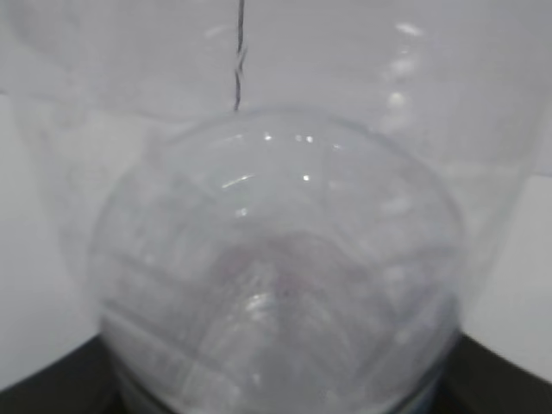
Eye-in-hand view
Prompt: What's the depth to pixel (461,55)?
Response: The depth of pixel (461,55) is 31.1 cm.

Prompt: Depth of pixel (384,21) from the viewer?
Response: Pixel (384,21) appears at a camera distance of 30.7 cm.

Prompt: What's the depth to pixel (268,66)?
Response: The range from the camera to pixel (268,66) is 34.0 cm.

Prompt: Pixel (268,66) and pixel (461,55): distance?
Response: The distance of pixel (268,66) from pixel (461,55) is about 14.4 cm.

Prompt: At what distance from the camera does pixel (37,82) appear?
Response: From the viewpoint of this photo, pixel (37,82) is 36.5 cm away.

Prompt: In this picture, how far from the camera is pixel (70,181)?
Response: Measured from the camera, pixel (70,181) is 28.1 cm away.

